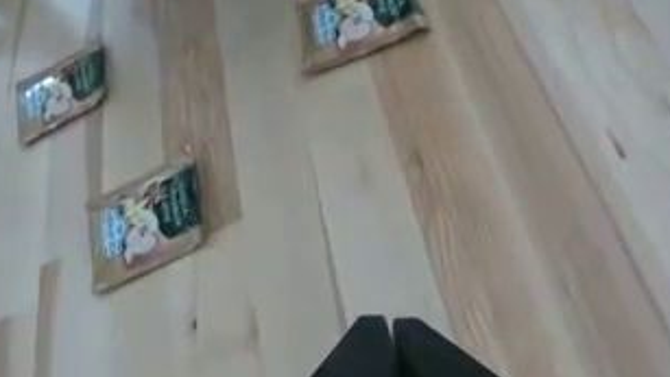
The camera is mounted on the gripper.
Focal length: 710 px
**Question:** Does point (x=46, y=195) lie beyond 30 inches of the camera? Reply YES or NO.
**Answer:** NO.

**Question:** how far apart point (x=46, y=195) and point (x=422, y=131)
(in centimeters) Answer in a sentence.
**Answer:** From point (x=46, y=195) to point (x=422, y=131) it is 24.4 centimeters.

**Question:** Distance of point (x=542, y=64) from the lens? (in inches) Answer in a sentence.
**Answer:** Looking through the camera, point (x=542, y=64) is about 13.8 inches away.

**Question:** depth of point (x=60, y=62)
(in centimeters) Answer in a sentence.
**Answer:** Point (x=60, y=62) sits 51.4 centimeters from the camera.

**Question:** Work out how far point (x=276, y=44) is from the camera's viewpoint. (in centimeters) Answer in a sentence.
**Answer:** The camera is separated from point (x=276, y=44) by 43.6 centimeters.

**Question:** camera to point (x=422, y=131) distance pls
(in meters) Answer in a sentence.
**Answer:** The depth of point (x=422, y=131) is 0.358 meters.

